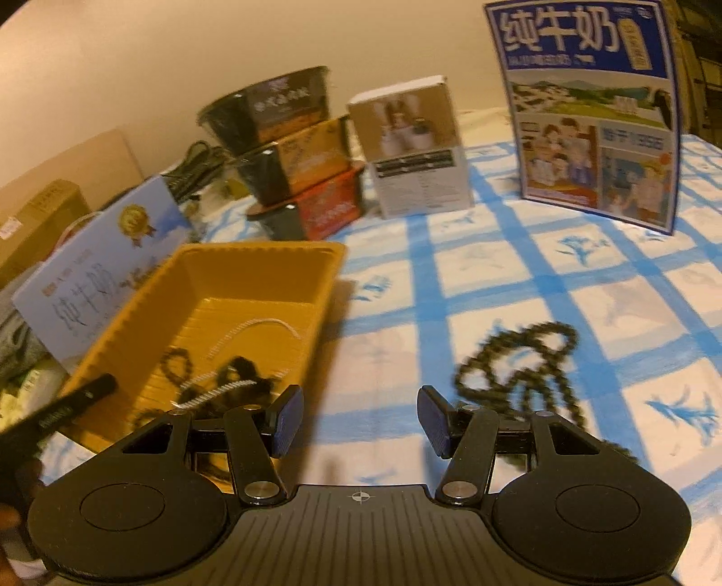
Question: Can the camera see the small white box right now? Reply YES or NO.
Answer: YES

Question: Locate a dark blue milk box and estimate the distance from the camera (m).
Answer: column 591, row 108, 0.26 metres

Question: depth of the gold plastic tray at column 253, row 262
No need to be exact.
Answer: About 0.36 metres

